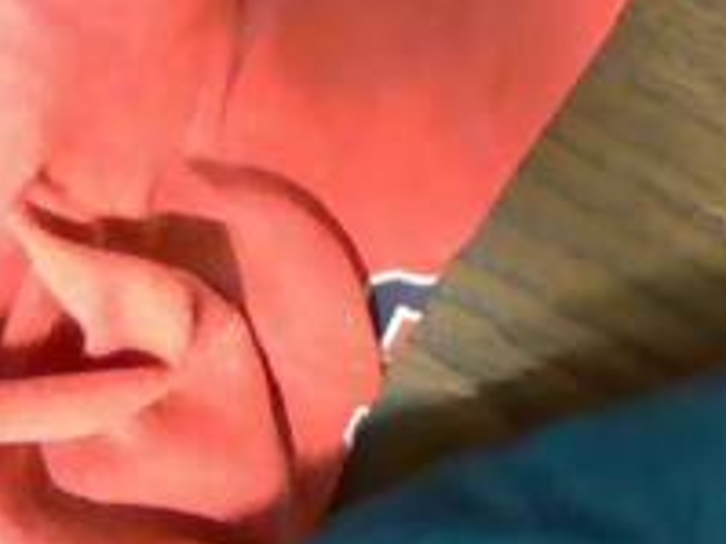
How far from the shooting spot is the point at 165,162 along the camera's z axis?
220 millimetres

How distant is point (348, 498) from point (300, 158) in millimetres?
75

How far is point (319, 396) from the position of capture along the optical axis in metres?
0.251

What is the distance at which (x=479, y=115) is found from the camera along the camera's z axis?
0.825ft

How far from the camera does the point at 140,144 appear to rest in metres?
0.213

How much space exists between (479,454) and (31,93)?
114 millimetres

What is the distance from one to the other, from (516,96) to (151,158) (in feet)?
0.265

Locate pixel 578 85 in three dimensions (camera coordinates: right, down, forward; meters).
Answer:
(0.048, -0.041, 0.261)

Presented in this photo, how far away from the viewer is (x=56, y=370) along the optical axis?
21.2 centimetres

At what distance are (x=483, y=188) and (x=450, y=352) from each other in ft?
0.121

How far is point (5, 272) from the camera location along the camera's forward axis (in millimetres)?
206

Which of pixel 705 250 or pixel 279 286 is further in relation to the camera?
pixel 705 250

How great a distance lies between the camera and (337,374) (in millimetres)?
252

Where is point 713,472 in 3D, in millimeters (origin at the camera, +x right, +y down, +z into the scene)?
(77, 44, 252)

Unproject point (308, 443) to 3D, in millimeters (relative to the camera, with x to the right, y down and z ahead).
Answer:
(-10, 36, 253)

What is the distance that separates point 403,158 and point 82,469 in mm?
86

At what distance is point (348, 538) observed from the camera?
24.2 cm

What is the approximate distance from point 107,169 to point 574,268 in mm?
105

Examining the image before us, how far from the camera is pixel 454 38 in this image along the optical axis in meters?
0.245
